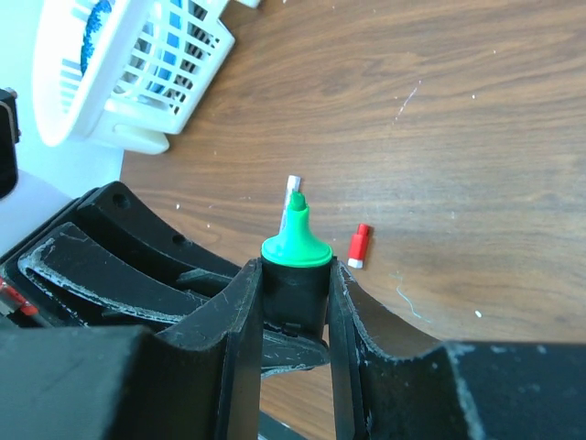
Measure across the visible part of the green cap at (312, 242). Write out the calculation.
Real span ≈ 2.1 cm
Endpoints: (285, 227), (332, 254)
Apparent span = √((332 - 285)² + (254 - 227)²) = 54 px
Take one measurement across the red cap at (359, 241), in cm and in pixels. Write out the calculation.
Real span ≈ 3.3 cm
Endpoints: (355, 258), (364, 224)
Apparent span = √((364 - 355)² + (258 - 224)²) = 35 px
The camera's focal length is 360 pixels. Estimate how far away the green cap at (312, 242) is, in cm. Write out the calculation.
Distance = focal length · real span / apparent span = 360 · 2.1 / 54 = 14.0 cm
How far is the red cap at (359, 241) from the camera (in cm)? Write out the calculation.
Distance = focal length · real span / apparent span = 360 · 3.3 / 35 = 33.9 cm
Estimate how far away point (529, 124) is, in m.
0.27
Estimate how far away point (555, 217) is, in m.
0.25
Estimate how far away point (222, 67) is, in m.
0.52
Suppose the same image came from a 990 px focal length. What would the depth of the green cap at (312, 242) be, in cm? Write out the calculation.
Distance = focal length · real span / apparent span = 990 · 2.1 / 54 = 38.5 cm
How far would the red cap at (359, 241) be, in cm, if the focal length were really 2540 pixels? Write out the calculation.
Distance = focal length · real span / apparent span = 2540 · 3.3 / 35 = 239.5 cm
